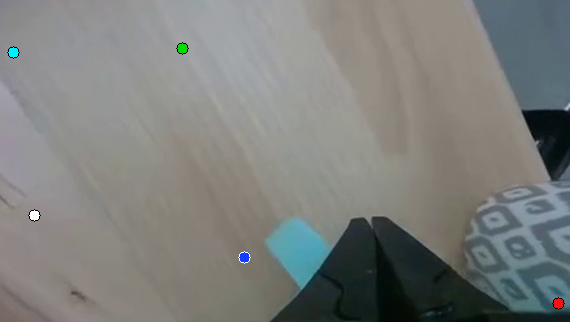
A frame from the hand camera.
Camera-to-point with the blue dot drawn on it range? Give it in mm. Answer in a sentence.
The estimated depth of the point with the blue dot drawn on it from the camera is 184 millimeters.
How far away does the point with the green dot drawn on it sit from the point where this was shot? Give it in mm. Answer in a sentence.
The depth at the point with the green dot drawn on it is 173 millimeters.
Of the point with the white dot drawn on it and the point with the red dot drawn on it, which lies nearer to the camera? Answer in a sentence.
Weighing the point with the white dot drawn on it against the point with the red dot drawn on it for camera distance, the nearer is the point with the red dot drawn on it.
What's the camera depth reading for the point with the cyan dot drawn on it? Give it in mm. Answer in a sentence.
The depth at the point with the cyan dot drawn on it is 159 millimeters.
